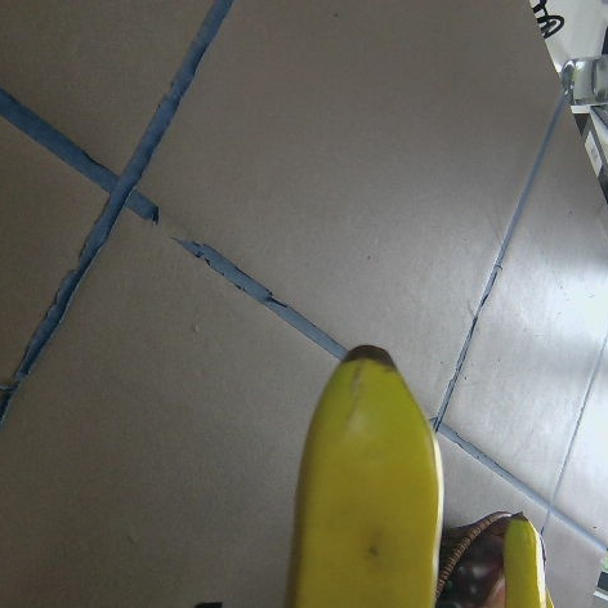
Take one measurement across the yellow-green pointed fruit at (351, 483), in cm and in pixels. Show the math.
Physical span: about 3.1 cm
Opposite edges: (300, 479), (441, 491)
Span in pixels = sqrt((441 - 300)^2 + (491 - 479)^2) = 142 px
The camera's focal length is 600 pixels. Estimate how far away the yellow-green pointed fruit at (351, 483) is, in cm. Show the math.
Depth = focal length * physical span / span in pixels = 600 * 3.1 / 142 = 13.1 cm
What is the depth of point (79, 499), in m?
0.313
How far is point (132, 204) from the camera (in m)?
0.309
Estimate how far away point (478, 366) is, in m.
0.618
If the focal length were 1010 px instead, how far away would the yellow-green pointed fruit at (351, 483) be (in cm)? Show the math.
Depth = focal length * physical span / span in pixels = 1010 * 3.1 / 142 = 22.0 cm
